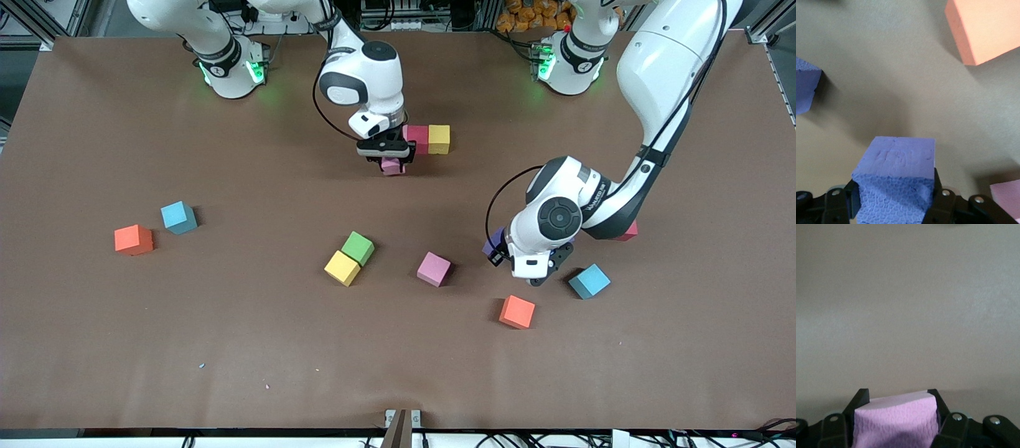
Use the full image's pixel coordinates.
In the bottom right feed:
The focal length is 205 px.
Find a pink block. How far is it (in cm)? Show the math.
Location: (896, 419)
Opposite edges: (854, 419), (940, 419)
Size in the image = 940 - 854 = 86 px
True size ≈ 5.2 cm
Distance = focal length × true size / size in the image = 205 × 5.2 / 86 = 12.4 cm
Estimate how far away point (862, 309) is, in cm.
22.5
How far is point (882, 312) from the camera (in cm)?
22.3
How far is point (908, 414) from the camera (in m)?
0.125
